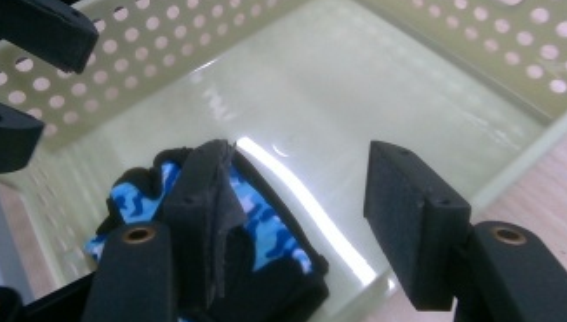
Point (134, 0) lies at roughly 21.3 cm from the camera.
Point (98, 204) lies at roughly 22.7 cm from the camera.
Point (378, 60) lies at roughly 27.0 cm from the camera.
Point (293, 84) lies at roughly 26.5 cm from the camera.
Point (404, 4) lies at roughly 27.6 cm from the camera.
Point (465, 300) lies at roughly 7.2 cm from the camera.
